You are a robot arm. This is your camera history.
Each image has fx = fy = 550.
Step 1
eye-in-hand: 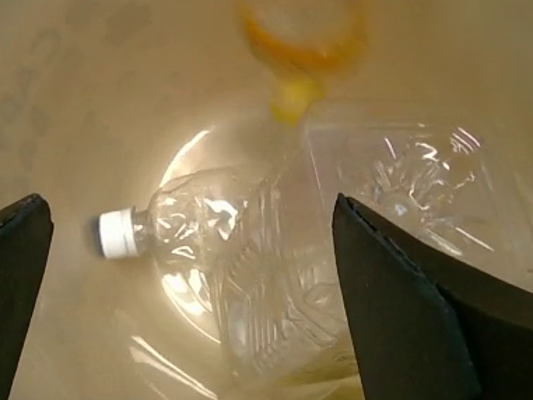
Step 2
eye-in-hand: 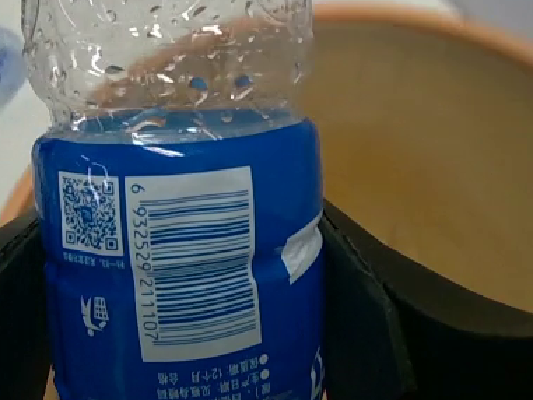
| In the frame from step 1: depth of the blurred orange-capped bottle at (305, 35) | 12 in |
